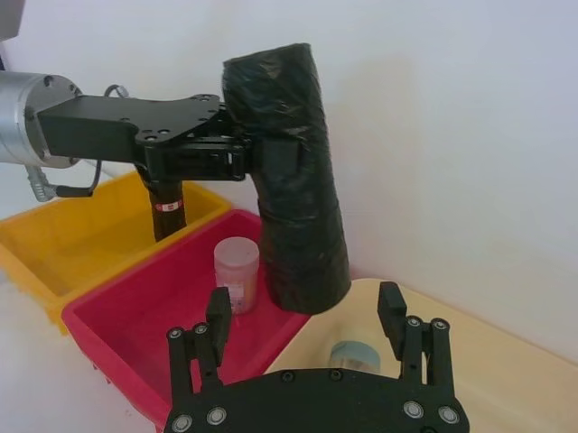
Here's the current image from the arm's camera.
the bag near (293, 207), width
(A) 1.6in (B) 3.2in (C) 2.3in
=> A
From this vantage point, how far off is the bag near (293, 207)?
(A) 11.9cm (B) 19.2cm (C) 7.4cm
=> B
